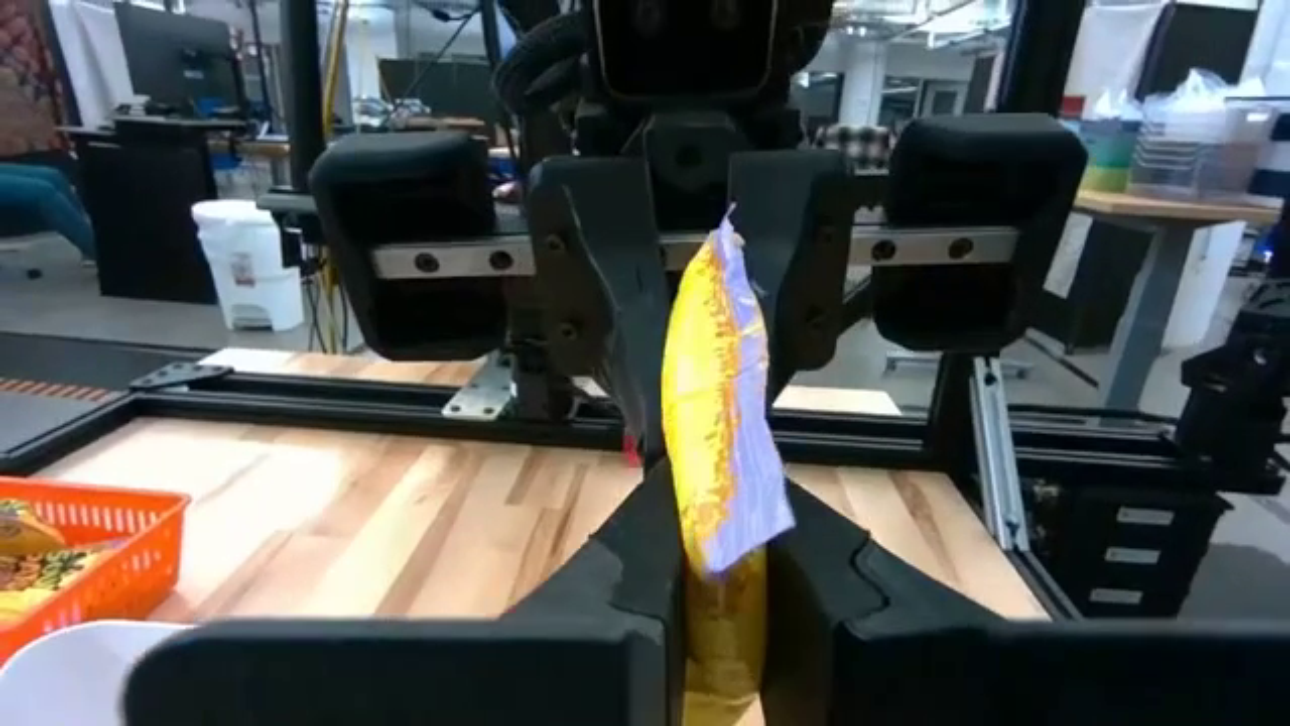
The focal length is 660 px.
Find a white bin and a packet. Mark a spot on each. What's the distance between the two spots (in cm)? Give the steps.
White bin: pixel (256, 285), depth ~ 327.7 cm
Packet: pixel (728, 464), depth ~ 8.0 cm
Difference across the image ~ 204.8 cm
Depth difference = 327.7 - 8.0 = 319.7 cm
Distance = sqrt(difference across the image**2 + depth difference**2) = sqrt(204.8**2 + 319.7**2) = 379.7 cm
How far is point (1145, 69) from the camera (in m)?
2.767
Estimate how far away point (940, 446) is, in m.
0.560
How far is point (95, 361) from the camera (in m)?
2.795
